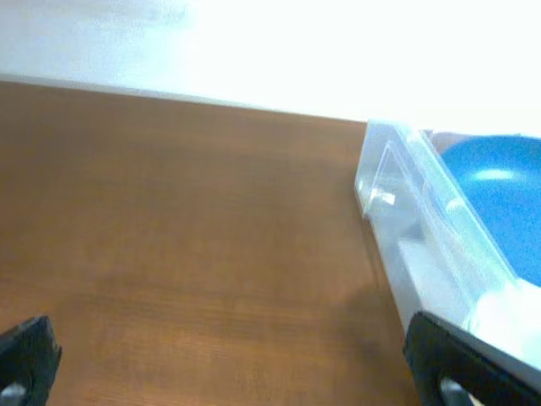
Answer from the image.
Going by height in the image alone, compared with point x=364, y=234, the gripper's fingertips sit lower.
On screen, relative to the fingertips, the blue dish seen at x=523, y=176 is higher.
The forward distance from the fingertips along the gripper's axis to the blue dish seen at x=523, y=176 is 28.9 centimetres.
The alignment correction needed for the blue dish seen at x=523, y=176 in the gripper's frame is 30.6 centimetres right and 7.1 centimetres down.
